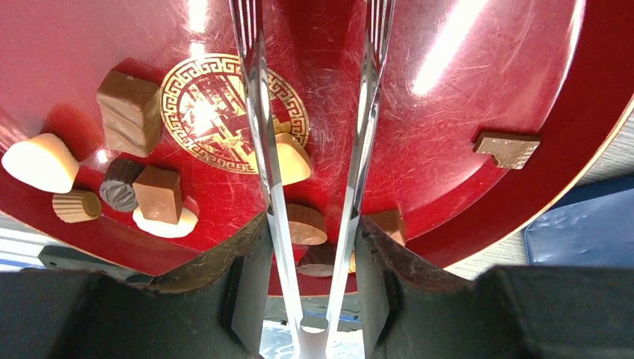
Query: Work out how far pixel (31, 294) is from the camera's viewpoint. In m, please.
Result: Pixel (31, 294) lies at roughly 0.033m from the camera.
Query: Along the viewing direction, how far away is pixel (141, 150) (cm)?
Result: The distance from the camera to pixel (141, 150) is 15.1cm.
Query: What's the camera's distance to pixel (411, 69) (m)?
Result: Along the camera's viewing axis, pixel (411, 69) is 0.129m out.
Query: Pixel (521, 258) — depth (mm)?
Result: The depth of pixel (521, 258) is 239mm.
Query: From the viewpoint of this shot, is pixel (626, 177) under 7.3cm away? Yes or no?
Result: No.
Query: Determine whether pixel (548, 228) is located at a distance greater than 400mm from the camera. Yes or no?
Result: No.
